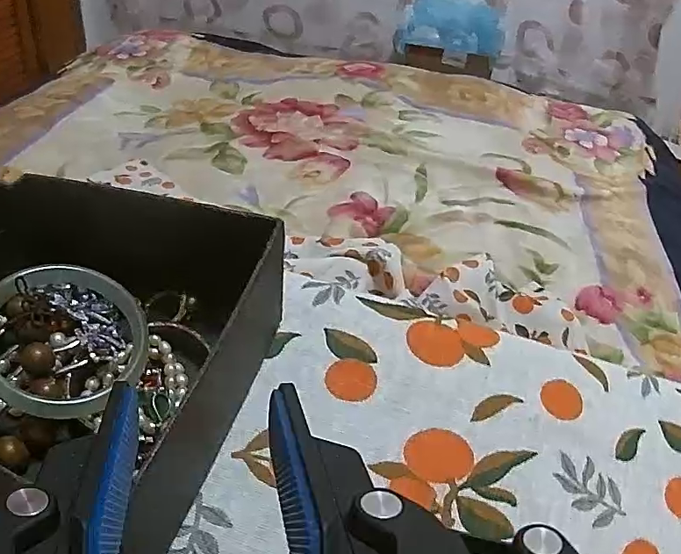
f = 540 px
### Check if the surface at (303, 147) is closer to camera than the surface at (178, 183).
No.

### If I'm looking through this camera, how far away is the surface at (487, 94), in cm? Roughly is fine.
About 119 centimeters.

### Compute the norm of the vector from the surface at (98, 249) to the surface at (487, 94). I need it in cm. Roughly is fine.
About 114 centimeters.

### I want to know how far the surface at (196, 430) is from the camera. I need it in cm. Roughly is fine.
About 15 centimeters.

